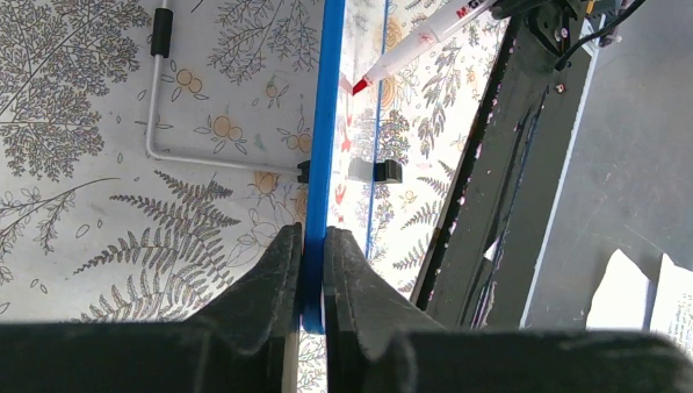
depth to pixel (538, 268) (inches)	19.4
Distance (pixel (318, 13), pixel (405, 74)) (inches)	3.5
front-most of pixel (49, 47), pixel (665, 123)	pixel (49, 47)
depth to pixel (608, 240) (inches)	22.5
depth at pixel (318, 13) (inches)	13.6
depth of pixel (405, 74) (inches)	15.5
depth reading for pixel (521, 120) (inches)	18.9
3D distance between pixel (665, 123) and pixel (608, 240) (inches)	8.2
